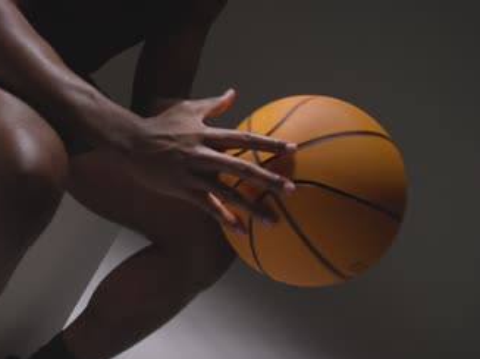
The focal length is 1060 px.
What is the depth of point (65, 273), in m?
1.74
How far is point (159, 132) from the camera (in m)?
1.28
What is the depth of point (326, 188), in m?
1.31
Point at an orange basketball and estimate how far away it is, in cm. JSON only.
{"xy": [323, 194], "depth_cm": 131.5}
